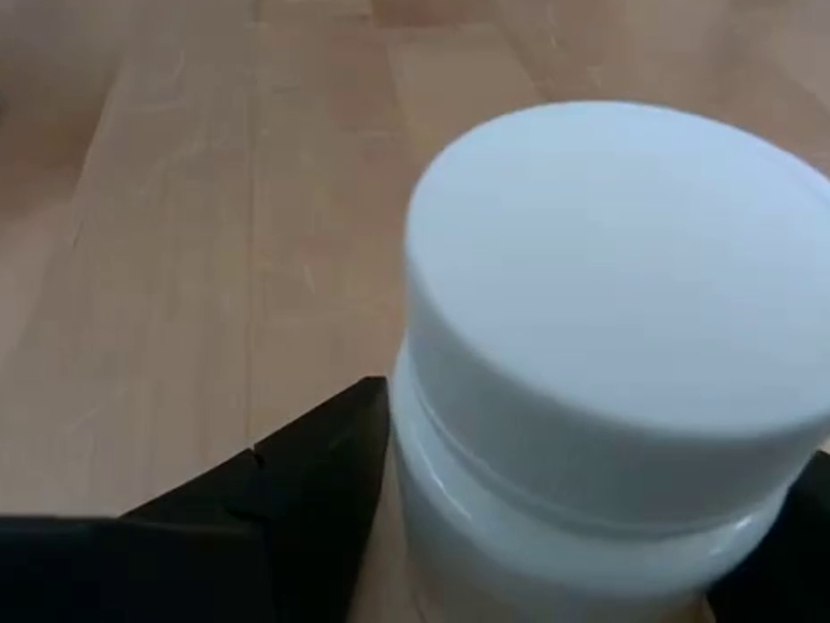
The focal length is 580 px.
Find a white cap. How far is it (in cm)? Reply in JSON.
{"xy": [660, 312], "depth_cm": 5.1}
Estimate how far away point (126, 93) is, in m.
0.20
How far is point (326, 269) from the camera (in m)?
0.15
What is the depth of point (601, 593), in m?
0.06
